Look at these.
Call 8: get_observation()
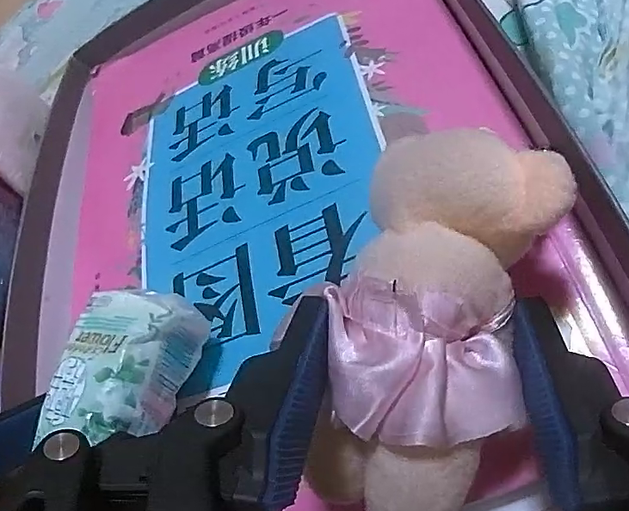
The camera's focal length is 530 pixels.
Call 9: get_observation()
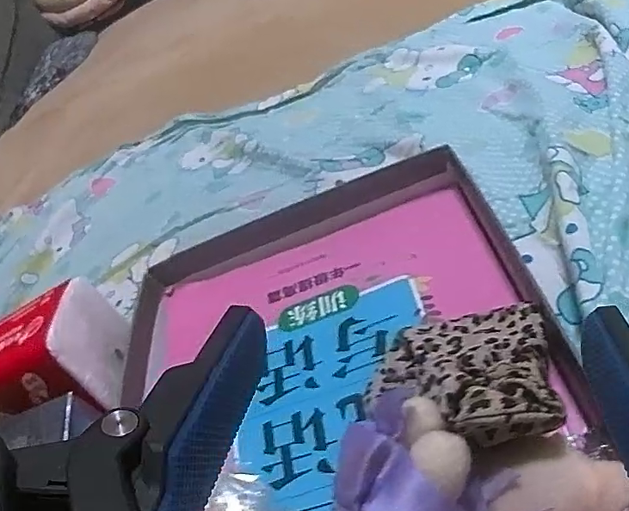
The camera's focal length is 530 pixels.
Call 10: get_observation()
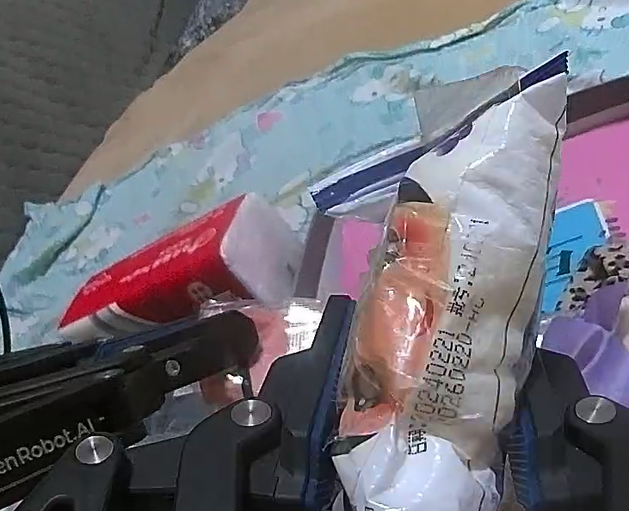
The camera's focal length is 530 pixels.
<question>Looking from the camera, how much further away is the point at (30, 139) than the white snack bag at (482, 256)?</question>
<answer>931 mm</answer>
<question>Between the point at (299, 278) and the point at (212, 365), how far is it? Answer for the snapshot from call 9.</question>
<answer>230 mm</answer>
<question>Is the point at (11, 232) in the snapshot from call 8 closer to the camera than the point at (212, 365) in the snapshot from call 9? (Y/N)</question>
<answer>N</answer>
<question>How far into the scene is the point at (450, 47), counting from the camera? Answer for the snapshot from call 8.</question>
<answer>199 mm</answer>
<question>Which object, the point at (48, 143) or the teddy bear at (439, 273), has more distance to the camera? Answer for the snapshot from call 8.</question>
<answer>the point at (48, 143)</answer>
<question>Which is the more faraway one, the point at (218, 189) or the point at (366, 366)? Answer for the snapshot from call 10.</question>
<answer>the point at (218, 189)</answer>
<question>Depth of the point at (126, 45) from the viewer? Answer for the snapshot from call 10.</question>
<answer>1349 mm</answer>
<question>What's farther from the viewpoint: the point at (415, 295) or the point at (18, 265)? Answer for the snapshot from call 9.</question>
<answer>the point at (18, 265)</answer>
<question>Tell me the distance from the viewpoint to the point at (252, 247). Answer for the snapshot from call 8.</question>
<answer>198 mm</answer>
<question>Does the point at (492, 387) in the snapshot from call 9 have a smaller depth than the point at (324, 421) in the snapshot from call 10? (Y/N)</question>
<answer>N</answer>
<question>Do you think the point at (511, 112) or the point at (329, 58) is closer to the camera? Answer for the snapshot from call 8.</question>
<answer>the point at (511, 112)</answer>
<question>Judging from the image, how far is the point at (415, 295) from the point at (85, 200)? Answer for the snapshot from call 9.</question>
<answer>451 mm</answer>
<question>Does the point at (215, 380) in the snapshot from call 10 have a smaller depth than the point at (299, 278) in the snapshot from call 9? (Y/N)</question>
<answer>Y</answer>
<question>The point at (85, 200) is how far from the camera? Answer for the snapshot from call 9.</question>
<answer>585 mm</answer>
